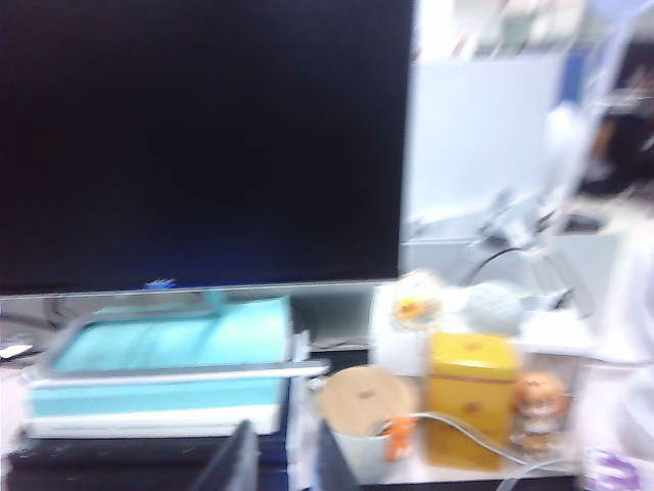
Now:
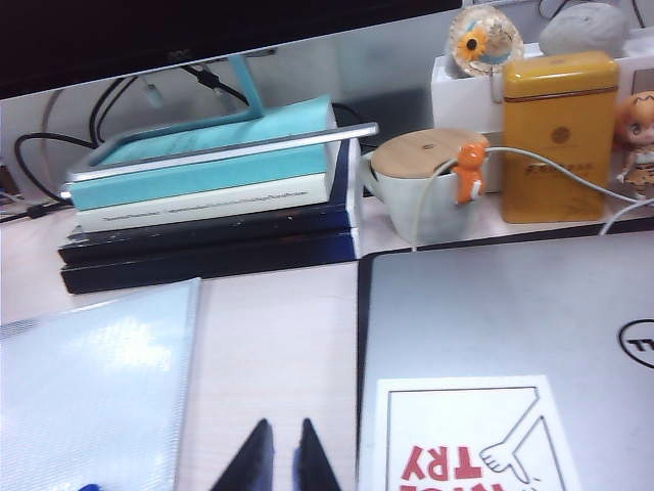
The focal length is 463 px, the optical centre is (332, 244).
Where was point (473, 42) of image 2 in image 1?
[408, 308]
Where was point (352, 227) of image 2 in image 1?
[288, 464]
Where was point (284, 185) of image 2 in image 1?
[234, 415]
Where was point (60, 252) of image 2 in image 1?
[6, 457]
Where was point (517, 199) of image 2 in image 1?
[434, 448]
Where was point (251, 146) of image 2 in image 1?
[208, 372]
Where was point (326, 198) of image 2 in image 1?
[270, 430]
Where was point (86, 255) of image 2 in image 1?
[29, 464]
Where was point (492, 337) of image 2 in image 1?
out of view
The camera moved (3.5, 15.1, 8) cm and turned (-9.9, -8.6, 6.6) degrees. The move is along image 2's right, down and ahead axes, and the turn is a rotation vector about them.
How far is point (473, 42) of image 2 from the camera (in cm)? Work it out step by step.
Same point in image 1: (408, 308)
Lens distortion: small
Corrected for the turn = (408, 308) rotated by (9.9, 8.6, -6.6) degrees = (483, 215)
Disparity in y = 215 − 42 = 173 px
Pixels from centre = 215 − 244 = -29 px
Depth = (focal length × move down − pixels from centre × move ahead) / disparity = (463 × 15.1 − (-29) × 8) / 173 = (6991.3 − (-232)) / 173 = 7223.3 / 173 = 41.8 cm
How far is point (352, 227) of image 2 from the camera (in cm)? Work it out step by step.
Same point in image 1: (288, 464)
Lens distortion: small
Corrected for the turn = (288, 464) rotated by (9.9, 8.6, -6.6) degrees = (378, 372)
Disparity in y = 372 − 227 = 145 px
Pixels from centre = 372 − 244 = 128 px
Depth = (focal length × move down − pixels from centre × move ahead) / disparity = (463 × 15.1 − 128 × 8) / 145 = (6991.3 − 1024) / 145 = 5967.3 / 145 = 41.2 cm
